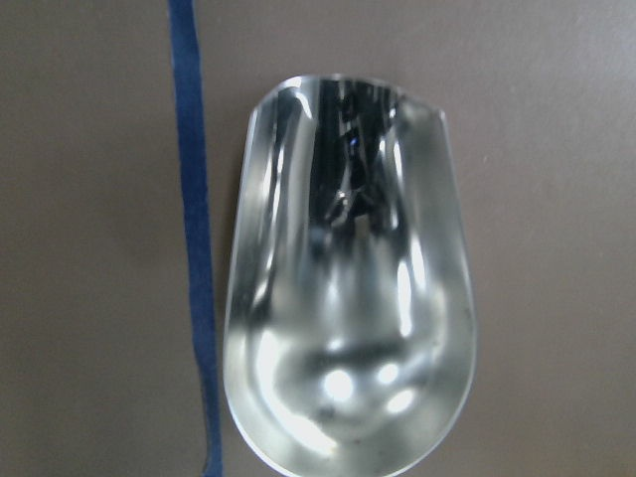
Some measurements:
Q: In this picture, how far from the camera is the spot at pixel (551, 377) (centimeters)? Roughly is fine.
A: 26 centimeters
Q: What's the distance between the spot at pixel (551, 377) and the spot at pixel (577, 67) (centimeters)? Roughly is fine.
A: 16 centimeters
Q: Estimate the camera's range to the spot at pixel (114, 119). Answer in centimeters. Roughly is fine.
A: 16 centimeters
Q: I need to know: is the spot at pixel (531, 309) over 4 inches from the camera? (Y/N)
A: Y
